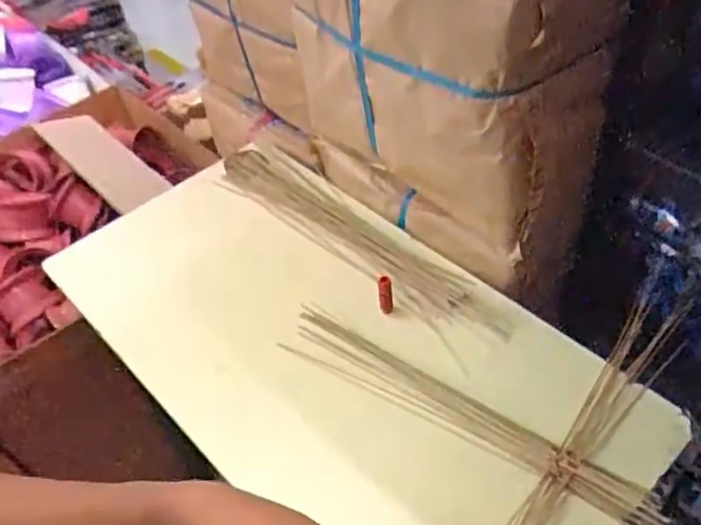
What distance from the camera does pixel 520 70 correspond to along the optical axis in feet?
2.077

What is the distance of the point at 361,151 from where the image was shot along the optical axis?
35.60 inches

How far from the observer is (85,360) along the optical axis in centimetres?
106.5

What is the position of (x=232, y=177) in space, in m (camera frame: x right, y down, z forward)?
(-0.189, -0.137, 1.063)

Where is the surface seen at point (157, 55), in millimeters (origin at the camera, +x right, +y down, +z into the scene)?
(-779, -840, 2713)

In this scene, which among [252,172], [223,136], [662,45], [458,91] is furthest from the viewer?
[223,136]

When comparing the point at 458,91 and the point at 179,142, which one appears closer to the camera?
the point at 458,91

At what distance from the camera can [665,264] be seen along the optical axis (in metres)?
0.887

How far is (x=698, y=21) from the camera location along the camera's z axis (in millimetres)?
726

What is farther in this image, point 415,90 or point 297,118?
point 297,118

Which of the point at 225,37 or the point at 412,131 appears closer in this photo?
the point at 412,131

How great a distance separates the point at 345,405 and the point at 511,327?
0.224 m

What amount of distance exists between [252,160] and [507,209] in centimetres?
49.6

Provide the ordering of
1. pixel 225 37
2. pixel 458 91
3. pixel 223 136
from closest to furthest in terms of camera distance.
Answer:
pixel 458 91, pixel 225 37, pixel 223 136

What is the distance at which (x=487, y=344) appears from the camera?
0.783m

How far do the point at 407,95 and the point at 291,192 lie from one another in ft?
1.126

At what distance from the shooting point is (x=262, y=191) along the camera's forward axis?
102.9 cm

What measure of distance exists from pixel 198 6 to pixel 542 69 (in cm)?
77.2

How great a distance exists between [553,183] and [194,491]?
56.6 centimetres

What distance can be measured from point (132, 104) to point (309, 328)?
95.6 cm

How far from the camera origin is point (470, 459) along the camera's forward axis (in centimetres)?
66.5

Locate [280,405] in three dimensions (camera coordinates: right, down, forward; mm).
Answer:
(-82, 172, 767)

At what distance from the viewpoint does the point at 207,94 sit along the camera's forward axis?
130.0cm
